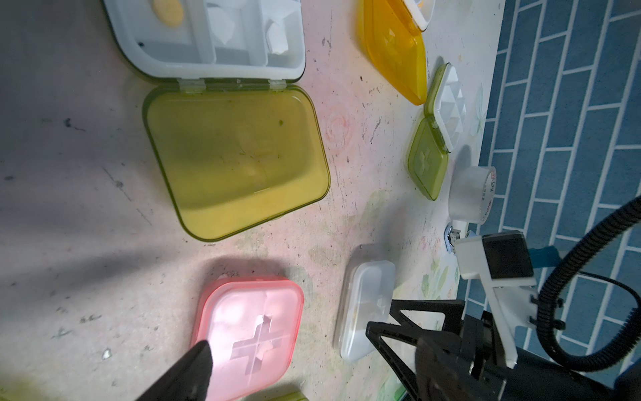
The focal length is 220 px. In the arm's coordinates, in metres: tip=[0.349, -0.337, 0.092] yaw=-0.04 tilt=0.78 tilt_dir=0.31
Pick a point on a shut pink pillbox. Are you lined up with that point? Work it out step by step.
Shut pink pillbox: pixel (247, 333)
Spot straight below the gripper: (247, 286)
Error right in the image ≈ -0.004 m
Error up in the image ≈ -0.027 m
Image right, in the arm's axes = (cos(yaw), sin(yaw)) = (cos(-0.04), sin(-0.04)) = (0.999, -0.040)
Image up, in the arm's axes = (-sin(yaw), cos(yaw)) = (0.040, 0.999)
Move = error right * image right + error up * image up = -0.004 * (0.999, -0.040) + (-0.027) * (0.040, 0.999) = (-0.005, -0.027) m
Goal = tip + move = (0.349, -0.337) + (-0.005, -0.027) = (0.344, -0.364) m
Length of the move = sqrt((-0.005)^2 + (-0.027)^2) = 0.027 m
Lined up (within 0.02 m)? 0.027 >= 0.02, so no
